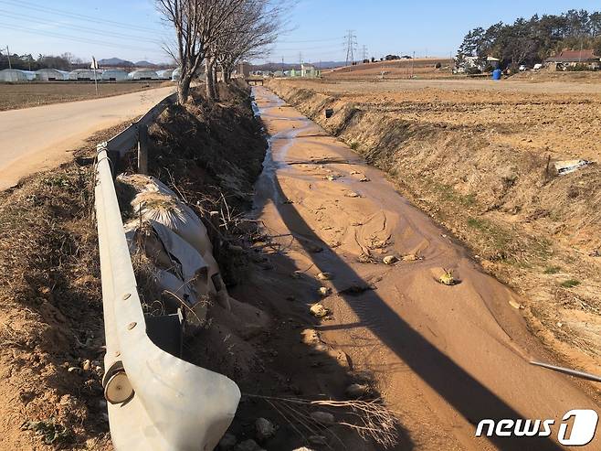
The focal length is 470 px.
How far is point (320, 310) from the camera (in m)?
7.014
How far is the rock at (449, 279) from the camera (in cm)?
821.1
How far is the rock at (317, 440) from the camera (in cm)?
404.3
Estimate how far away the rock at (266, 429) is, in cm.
396.1
